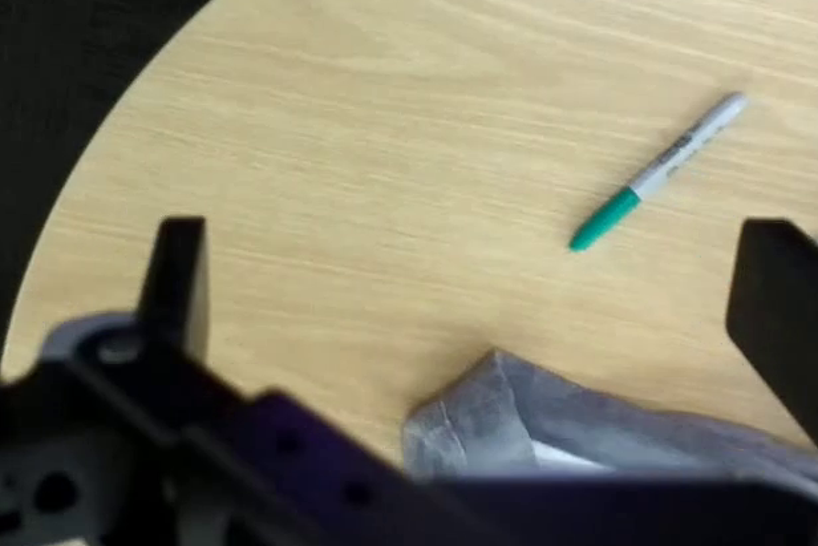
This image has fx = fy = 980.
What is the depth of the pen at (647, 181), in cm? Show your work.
True size ≈ 13.6 cm
Opposite edges: (571, 248), (745, 95)
Size in pixels = sqrt((745 - 571)^2 + (248 - 95)^2) = 232 px
Distance = focal length * true size / size in pixels = 980 * 13.6 / 232 = 57.4 cm
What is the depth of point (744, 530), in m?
0.089
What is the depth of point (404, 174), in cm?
61.5
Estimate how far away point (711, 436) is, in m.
0.610
